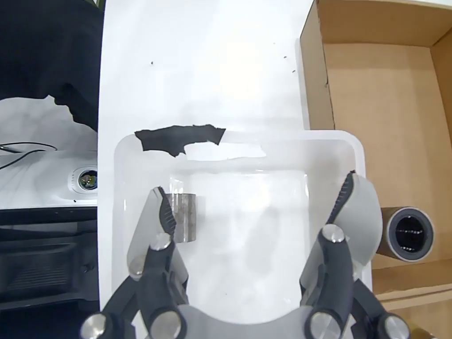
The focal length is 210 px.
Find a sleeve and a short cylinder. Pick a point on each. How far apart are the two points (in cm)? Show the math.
Sleeve: pixel (406, 235), depth ≈ 20.3 cm
Short cylinder: pixel (185, 219), depth ≈ 21.7 cm
Gap in the image plane ≈ 22.3 cm
Depth gap = 21.7 - 20.3 = 1.4 cm
Total distance = √(gap in the image plane² + depth gap²) = √(22.3² + 1.4²) = 22.3 cm
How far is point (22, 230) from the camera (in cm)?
54.6
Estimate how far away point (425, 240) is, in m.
0.19
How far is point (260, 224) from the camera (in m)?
0.25
